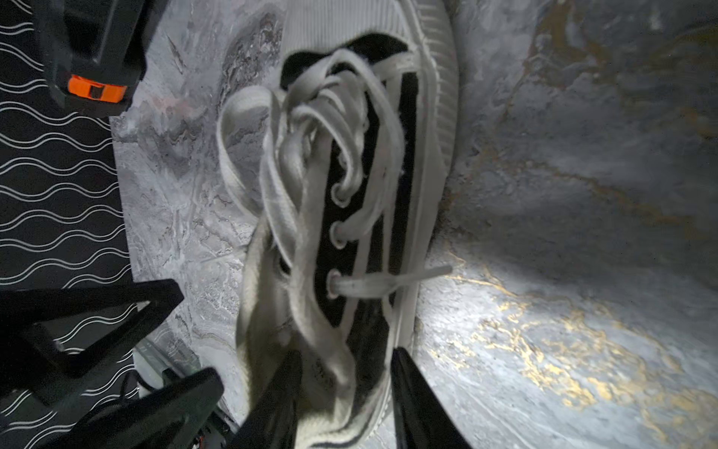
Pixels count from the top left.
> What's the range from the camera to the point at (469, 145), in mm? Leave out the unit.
125
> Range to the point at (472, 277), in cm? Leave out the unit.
13.3
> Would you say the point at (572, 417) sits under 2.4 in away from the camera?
no
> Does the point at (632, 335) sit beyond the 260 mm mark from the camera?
no
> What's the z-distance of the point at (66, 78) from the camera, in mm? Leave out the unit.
282
